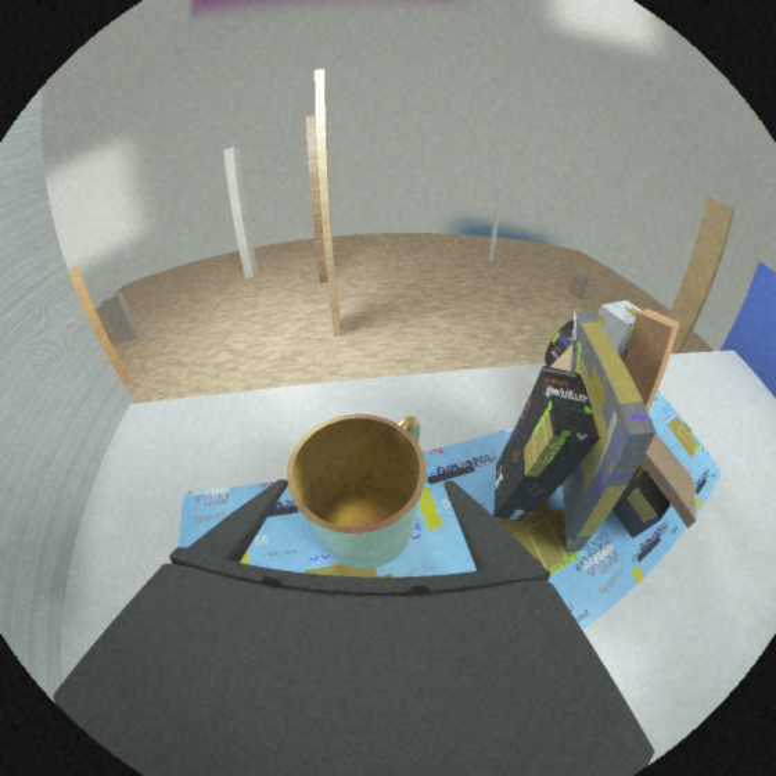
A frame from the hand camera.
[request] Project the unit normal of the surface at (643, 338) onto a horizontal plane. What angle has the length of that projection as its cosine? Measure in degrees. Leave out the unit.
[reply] 0
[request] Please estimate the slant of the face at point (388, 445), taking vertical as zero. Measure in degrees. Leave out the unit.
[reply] 0
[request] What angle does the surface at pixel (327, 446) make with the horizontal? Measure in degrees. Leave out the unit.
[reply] 90
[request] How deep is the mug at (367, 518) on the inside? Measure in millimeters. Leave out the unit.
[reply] 90
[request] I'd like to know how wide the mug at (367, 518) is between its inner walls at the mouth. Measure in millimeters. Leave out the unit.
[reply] 70
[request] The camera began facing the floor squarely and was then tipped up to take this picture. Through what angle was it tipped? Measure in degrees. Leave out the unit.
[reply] 47
